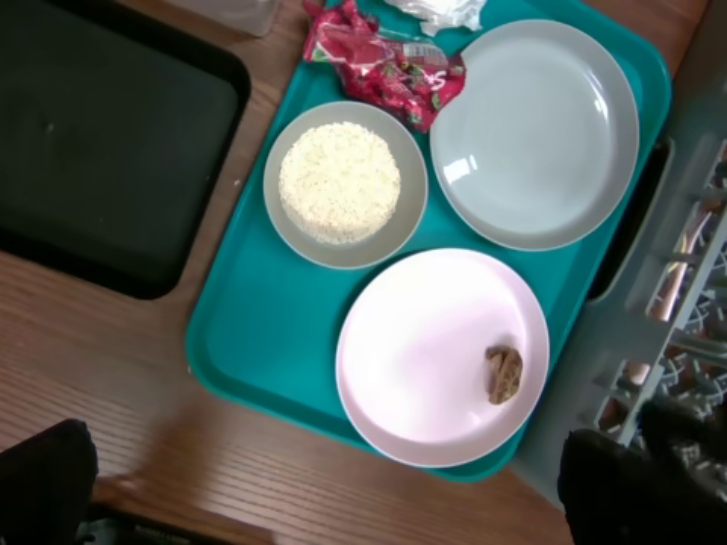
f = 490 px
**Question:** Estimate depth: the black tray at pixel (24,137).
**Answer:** approximately 34.6 cm

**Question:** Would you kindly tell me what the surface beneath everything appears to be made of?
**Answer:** Wood, or a wood-look material

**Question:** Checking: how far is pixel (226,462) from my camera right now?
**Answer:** approximately 40.4 cm

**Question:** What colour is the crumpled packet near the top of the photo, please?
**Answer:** Red or dark pink

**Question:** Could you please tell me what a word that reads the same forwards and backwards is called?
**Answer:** A word that reads the same in both directions is called a palindrome.

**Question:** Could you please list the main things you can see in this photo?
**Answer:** There are two trays, two plates, a bowl of white grains, a crumpled wrapper, a small brown piece of something and part of a grey rack on a wooden surface.

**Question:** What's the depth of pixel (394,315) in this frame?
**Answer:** approximately 41.7 cm

